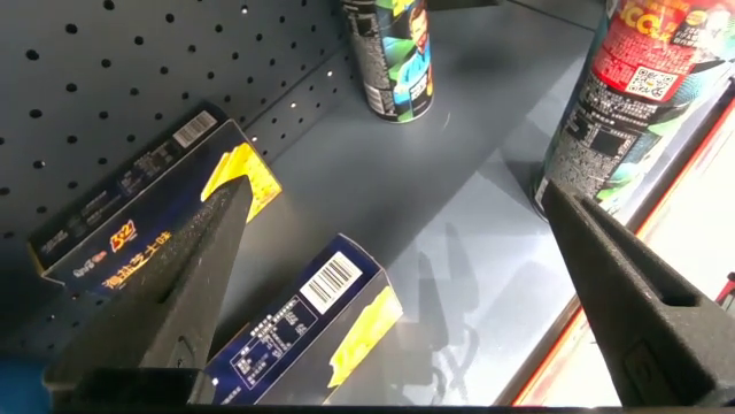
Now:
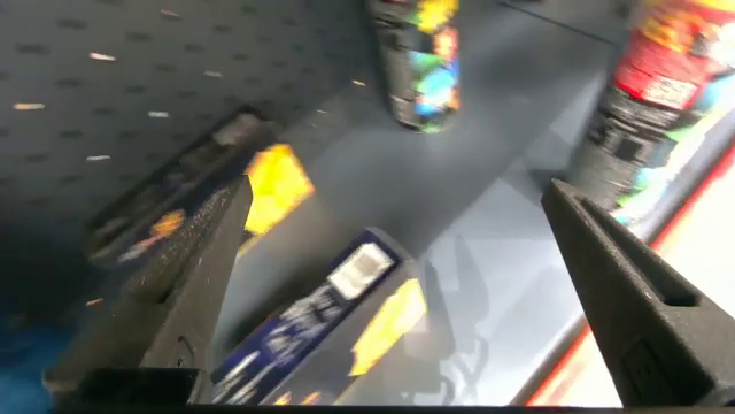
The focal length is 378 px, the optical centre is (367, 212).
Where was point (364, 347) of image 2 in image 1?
[341, 358]
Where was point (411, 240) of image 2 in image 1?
[388, 240]
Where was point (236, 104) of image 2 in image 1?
[192, 101]
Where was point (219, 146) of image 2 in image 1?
[181, 147]
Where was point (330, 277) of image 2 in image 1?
[299, 291]
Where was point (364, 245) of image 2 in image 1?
[333, 256]
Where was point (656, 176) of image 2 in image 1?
[637, 170]
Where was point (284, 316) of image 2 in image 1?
[252, 335]
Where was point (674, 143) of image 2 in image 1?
[656, 136]
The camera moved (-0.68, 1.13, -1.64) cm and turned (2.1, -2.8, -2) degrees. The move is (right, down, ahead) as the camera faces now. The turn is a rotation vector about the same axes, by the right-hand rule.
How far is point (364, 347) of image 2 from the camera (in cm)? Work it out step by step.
Match in image 1: (341, 358)
Lens distortion: small
Corrected for the turn = (341, 358) rotated by (-2.1, 2.8, 2) degrees = (354, 373)
Shift in y = 373 - 347 = 26 px
Pixels from centre = 373 - 212 = 161 px
Depth = (focal length * move down - pixels from centre * move ahead) / shift = (378 * 1.13 - 161 * (-1.64)) / 26 = (427.14 - (-264.04)) / 26 = 691.18 / 26 = 26.6 cm
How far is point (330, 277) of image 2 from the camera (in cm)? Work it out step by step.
Match in image 1: (299, 291)
Lens distortion: small
Corrected for the turn = (299, 291) rotated by (-2.1, 2.8, 2) degrees = (314, 303)
Shift in y = 303 - 277 = 26 px
Pixels from centre = 303 - 212 = 91 px
Depth = (focal length * move down - pixels from centre * move ahead) / shift = (378 * 1.13 - 91 * (-1.64)) / 26 = (427.14 - (-149.24)) / 26 = 576.38 / 26 = 22.2 cm
